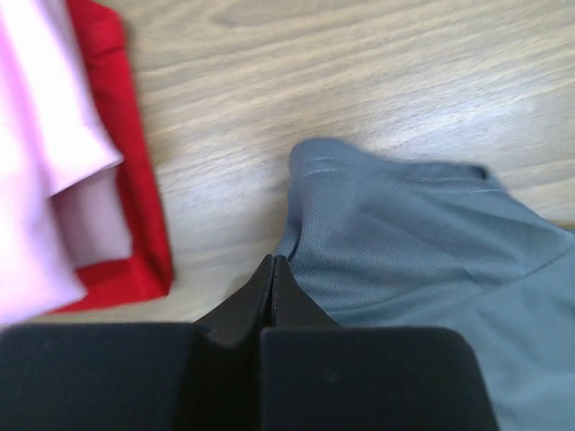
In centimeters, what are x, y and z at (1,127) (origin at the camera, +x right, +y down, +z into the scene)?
(-11.1, -3.6, 13.4)

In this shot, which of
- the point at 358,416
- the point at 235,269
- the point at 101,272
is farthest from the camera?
the point at 235,269

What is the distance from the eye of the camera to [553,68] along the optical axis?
18.6cm

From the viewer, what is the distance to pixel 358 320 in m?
0.20

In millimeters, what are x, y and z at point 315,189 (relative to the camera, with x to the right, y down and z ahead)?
(14, -16, 186)

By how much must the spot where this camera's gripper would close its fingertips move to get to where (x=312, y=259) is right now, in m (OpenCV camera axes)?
(0.018, 0.003, 0.041)

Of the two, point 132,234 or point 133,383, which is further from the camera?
point 132,234

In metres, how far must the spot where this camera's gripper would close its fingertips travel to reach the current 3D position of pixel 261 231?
0.05

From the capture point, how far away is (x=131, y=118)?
0.18m

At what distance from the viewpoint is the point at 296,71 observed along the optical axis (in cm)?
18.7

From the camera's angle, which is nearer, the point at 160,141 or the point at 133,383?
the point at 133,383

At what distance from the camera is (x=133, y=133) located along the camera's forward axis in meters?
0.18

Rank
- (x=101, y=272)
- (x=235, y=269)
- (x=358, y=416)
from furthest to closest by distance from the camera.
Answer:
(x=235, y=269), (x=101, y=272), (x=358, y=416)

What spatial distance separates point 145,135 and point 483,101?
0.19 metres

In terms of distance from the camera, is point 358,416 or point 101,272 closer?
point 358,416

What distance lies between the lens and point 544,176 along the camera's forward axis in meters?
0.20

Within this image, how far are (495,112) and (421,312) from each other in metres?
0.12

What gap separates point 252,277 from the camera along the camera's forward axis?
0.12 m

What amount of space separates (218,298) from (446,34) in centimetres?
19.2

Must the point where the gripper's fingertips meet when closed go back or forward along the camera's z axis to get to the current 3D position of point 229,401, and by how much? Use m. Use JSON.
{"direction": "back", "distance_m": 0.093}

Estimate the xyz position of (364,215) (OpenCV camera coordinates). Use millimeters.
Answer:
(41, -3, 194)

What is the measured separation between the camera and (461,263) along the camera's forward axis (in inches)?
7.70

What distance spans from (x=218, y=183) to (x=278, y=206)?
0.04 meters

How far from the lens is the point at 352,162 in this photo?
19.0 centimetres

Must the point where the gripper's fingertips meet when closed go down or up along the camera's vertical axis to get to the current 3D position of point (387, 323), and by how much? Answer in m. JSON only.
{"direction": "down", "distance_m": 0.041}

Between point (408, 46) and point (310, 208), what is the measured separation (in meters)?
0.10

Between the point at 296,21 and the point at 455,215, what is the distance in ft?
0.44
